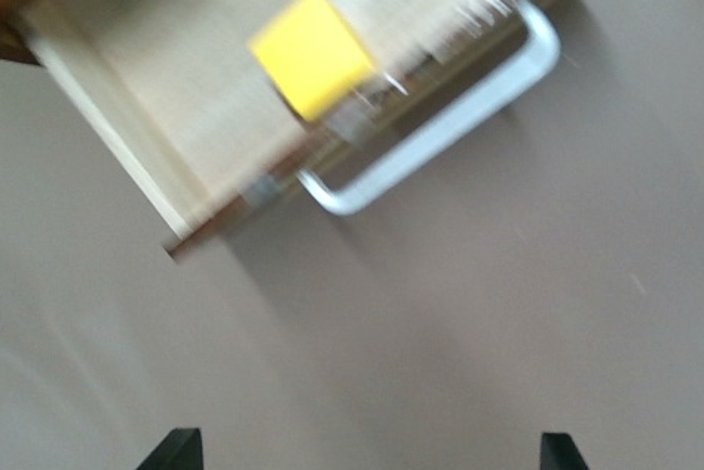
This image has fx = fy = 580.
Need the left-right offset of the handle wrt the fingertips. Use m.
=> 0.029 metres right
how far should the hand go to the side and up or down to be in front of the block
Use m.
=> 0.045 metres left, 0.143 metres up
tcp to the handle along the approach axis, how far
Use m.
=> 0.209 metres
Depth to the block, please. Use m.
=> 0.325 metres
